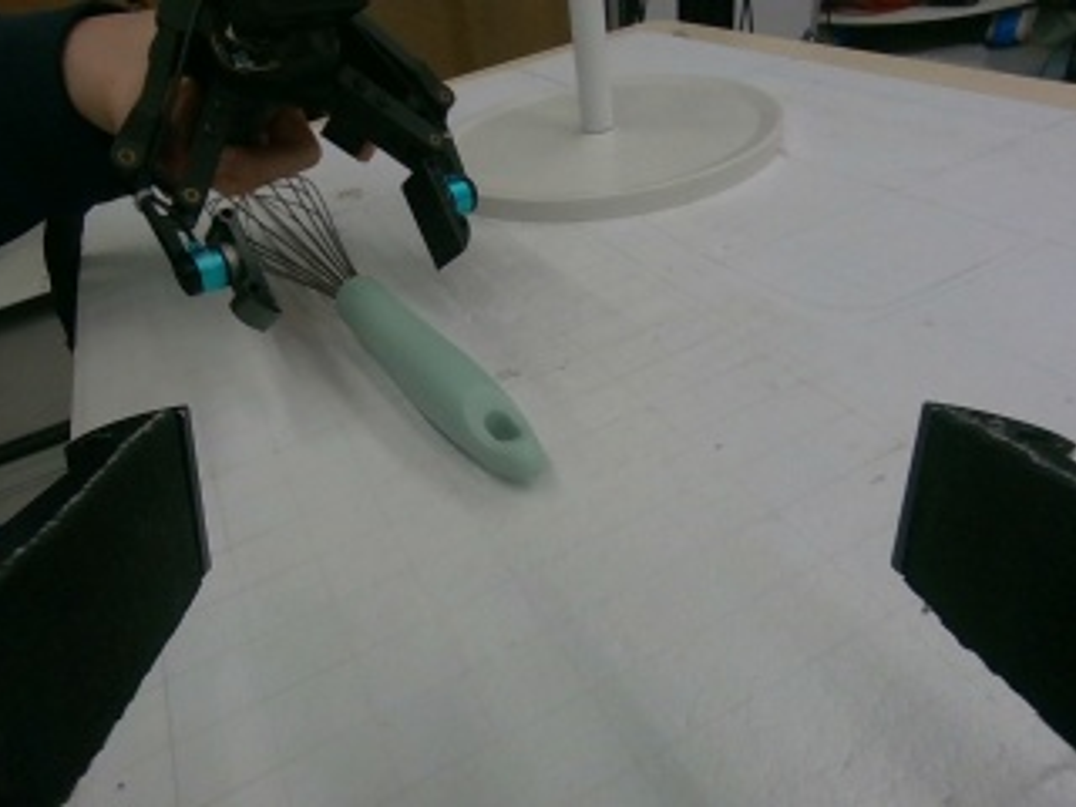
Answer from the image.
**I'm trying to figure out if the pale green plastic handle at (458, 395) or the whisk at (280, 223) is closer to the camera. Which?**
pale green plastic handle

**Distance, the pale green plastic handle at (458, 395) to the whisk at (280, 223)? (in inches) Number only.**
9.8

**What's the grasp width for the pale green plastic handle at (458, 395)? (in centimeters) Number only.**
2.4

